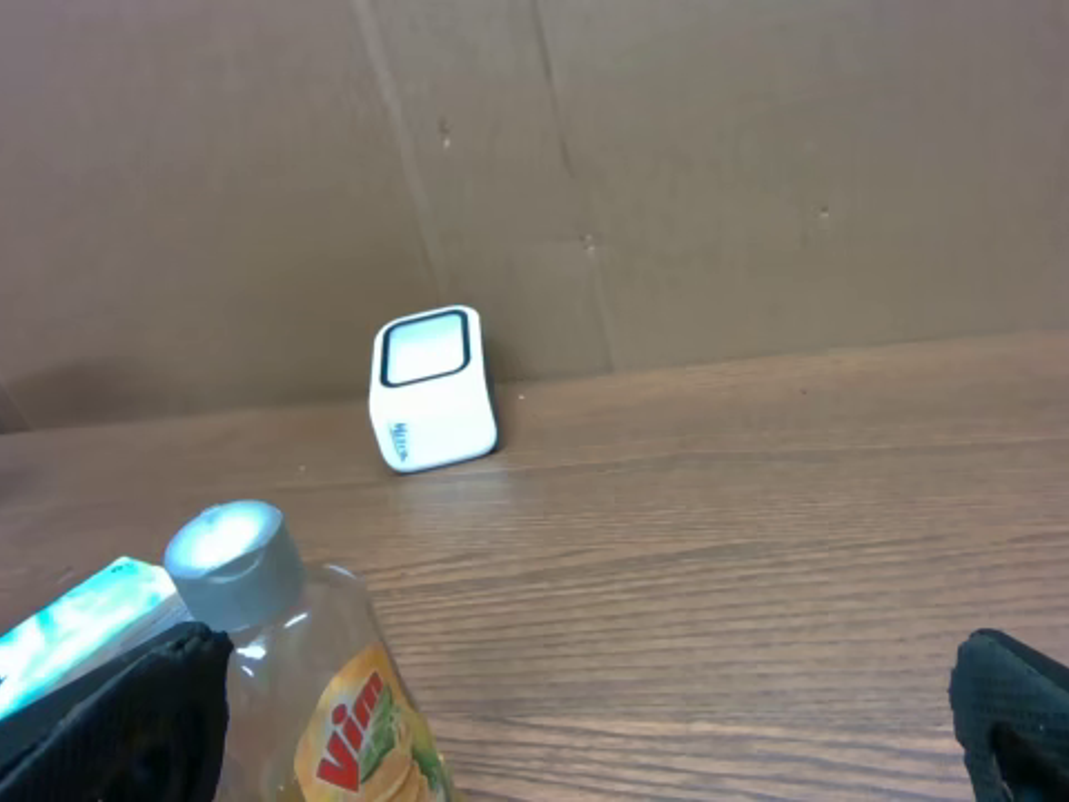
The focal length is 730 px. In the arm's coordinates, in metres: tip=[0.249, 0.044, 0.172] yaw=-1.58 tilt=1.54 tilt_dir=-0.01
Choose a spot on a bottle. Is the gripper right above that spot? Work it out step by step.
Bottle: pixel (315, 682)
Spot straight below the gripper: below the picture
Offset right in the picture ≈ -0.100 m
Offset up in the picture ≈ 0.078 m
Picture right, in the arm's axes = (cos(yaw), sin(yaw)) = (cos(-1.58), sin(-1.58)) = (-0.009, -1.000)
Picture up, in the arm's axes = (-sin(yaw), cos(yaw)) = (1.000, -0.009)
Move = offset right × picture right + offset up × picture up = -0.100 × (-0.009, -1.000) + 0.078 × (1.000, -0.009) = (0.079, 0.099) m
Target = tip + move = (0.249, 0.044) + (0.079, 0.099) = (0.328, 0.143) m
Distance to move = √(0.079² + 0.099²) = 0.127 m
Lined up (within 0.02 m)? 0.127 ≥ 0.02, so no
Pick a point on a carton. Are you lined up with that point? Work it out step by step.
Carton: pixel (38, 647)
Spot straight below the gripper: below the picture
Offset right in the picture ≈ -0.222 m
Offset up in the picture ≈ 0.119 m
Picture right, in the arm's axes = (cos(yaw), sin(yaw)) = (cos(-1.58), sin(-1.58)) = (-0.009, -1.000)
Picture up, in the arm's axes = (-sin(yaw), cos(yaw)) = (1.000, -0.009)
Move = offset right × picture right + offset up × picture up = -0.222 × (-0.009, -1.000) + 0.119 × (1.000, -0.009) = (0.121, 0.221) m
Target = tip + move = (0.249, 0.044) + (0.121, 0.221) = (0.370, 0.265) m
Distance to move = √(0.121² + 0.221²) = 0.252 m
Lined up (within 0.02 m)? 0.252 ≥ 0.02, so no
